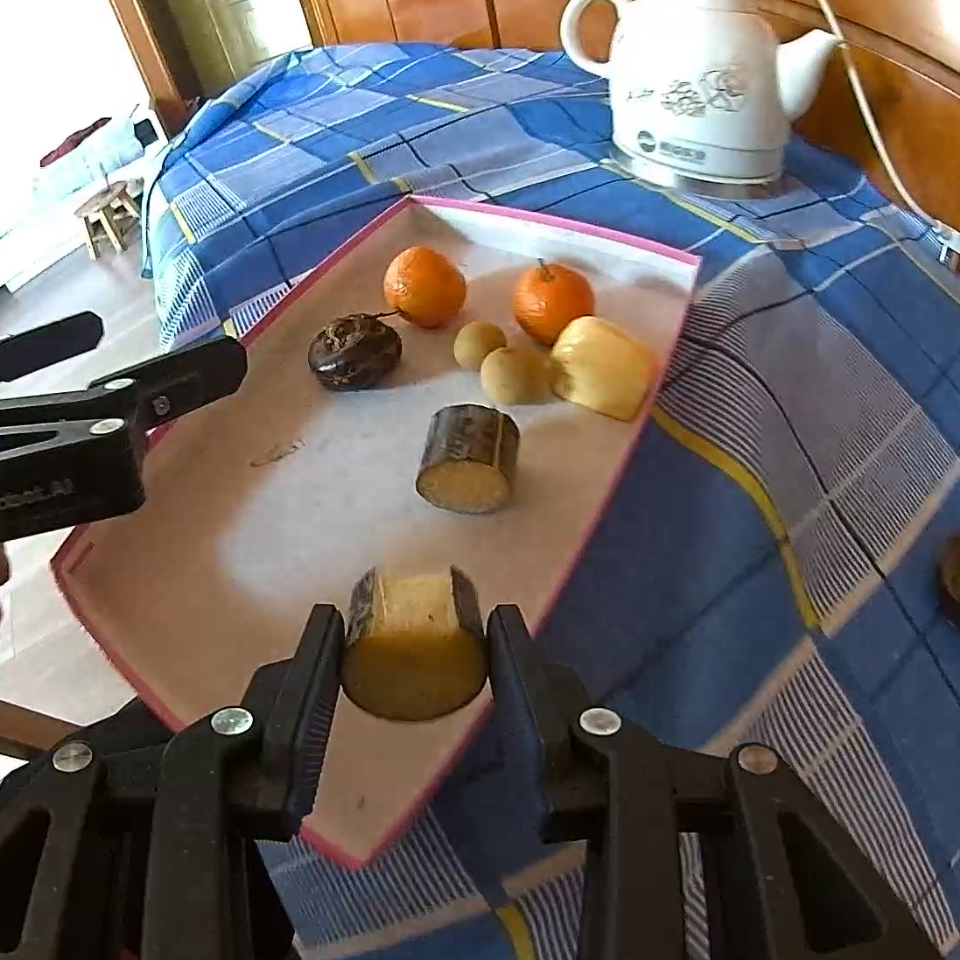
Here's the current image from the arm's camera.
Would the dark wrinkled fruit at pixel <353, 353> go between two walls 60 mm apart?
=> yep
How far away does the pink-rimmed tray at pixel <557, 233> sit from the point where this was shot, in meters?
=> 0.276
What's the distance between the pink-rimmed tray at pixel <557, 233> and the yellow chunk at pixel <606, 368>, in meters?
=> 0.115
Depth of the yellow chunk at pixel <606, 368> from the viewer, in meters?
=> 0.210
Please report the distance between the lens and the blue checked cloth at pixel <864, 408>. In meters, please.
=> 0.202
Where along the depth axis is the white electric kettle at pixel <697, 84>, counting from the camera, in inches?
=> 10.1
